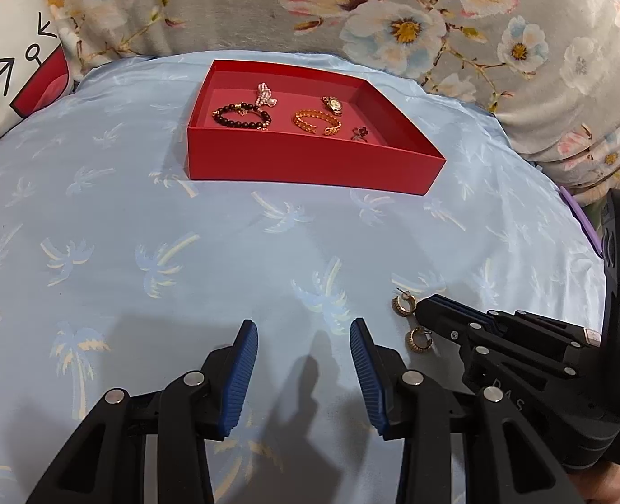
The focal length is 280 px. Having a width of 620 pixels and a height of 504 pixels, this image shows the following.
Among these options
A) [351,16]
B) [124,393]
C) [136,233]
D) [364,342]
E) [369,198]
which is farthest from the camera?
[351,16]

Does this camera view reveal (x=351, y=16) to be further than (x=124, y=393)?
Yes

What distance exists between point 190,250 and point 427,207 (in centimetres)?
23.0

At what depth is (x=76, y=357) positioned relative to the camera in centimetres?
10.3

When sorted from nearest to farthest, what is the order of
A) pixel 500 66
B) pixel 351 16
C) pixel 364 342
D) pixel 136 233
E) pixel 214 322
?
pixel 364 342 → pixel 214 322 → pixel 136 233 → pixel 351 16 → pixel 500 66

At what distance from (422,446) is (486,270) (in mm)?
234

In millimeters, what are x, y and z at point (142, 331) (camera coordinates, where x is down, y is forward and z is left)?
(43, 127, 91)

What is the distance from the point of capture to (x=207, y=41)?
39.6 cm

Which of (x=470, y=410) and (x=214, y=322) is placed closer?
(x=470, y=410)

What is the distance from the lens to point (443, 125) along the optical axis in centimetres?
43.8

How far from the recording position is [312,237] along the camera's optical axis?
202 mm

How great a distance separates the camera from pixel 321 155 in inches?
8.64

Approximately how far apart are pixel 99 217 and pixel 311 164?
0.583ft

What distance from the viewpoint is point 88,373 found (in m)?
0.101

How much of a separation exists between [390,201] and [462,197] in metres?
0.127

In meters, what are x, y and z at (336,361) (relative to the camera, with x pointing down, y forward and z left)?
(0.061, 0.146, -0.015)

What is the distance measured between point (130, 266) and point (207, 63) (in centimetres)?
42.2

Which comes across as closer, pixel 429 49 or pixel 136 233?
pixel 136 233

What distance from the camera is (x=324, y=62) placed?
457mm

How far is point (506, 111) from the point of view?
54.0cm

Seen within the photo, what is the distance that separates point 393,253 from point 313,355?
0.355ft

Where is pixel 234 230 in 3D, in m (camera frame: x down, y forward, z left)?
(-0.015, 0.189, 0.053)

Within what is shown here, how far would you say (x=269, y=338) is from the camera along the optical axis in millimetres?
145
